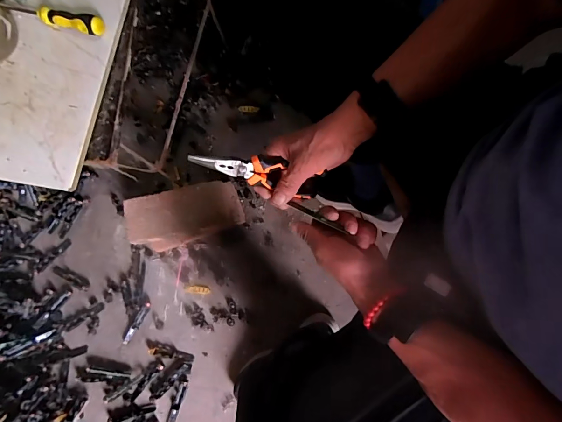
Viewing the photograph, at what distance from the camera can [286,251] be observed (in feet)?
2.629

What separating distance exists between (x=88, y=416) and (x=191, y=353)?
0.795ft

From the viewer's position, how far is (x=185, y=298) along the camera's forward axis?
800 millimetres

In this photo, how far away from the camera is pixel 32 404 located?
73.9cm

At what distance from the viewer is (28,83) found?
43.0 centimetres

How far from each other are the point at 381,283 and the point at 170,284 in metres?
0.588

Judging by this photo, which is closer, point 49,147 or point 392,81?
point 392,81

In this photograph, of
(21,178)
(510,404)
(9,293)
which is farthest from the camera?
(9,293)

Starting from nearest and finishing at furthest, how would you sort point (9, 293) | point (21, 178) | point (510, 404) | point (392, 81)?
point (510, 404), point (392, 81), point (21, 178), point (9, 293)

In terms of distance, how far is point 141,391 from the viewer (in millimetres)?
765

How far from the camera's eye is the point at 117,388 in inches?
30.14

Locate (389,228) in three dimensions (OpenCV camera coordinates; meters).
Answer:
(0.223, 0.036, 0.693)

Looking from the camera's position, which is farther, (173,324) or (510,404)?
(173,324)

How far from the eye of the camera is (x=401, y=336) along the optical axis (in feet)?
1.068

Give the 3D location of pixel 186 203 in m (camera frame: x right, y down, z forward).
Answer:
(-0.206, -0.017, 0.765)

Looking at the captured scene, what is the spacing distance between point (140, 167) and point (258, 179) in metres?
0.376

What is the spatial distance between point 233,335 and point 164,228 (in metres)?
0.277

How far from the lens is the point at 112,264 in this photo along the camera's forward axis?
827 mm

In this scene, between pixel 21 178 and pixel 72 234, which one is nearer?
pixel 21 178

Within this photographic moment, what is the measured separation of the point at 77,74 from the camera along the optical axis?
42.8 cm

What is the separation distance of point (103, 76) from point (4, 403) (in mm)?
702

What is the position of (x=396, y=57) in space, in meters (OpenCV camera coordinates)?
(0.121, -0.160, 0.351)
